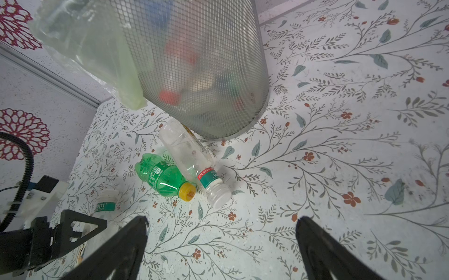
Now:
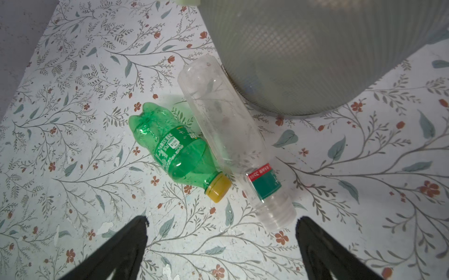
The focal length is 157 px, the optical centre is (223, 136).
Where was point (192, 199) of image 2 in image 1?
[178, 208]
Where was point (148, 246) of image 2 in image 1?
[152, 250]
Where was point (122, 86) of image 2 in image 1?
[133, 150]
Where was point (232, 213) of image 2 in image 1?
[202, 210]
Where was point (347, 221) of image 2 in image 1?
[267, 191]
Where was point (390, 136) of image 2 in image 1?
[283, 132]
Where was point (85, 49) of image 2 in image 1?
[111, 135]
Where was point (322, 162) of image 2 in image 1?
[249, 159]
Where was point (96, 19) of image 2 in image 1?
[117, 115]
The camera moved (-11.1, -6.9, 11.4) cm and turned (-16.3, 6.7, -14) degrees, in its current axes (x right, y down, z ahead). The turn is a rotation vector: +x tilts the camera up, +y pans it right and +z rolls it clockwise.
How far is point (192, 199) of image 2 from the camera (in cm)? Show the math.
In image 1: (178, 208)
Lens distortion: small
Without the rotation = (178, 208) rotated by (16.3, -6.7, 14) degrees = (151, 147)
Shift in y = 147 - 199 = -52 px
Pixels from centre = 147 - 136 = 11 px
Depth = (focal length * move down - pixels from centre * move ahead) / shift = (157 * (-6.9) - 11 * 11.4) / (-52) = (-1083.3 - 125.4) / (-52) = -1208.7 / (-52) = 23.2 cm
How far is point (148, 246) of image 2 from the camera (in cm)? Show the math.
In image 1: (152, 250)
Lens distortion: small, but non-square pixels can throw off triangulation
Estimated depth: about 22.5 cm
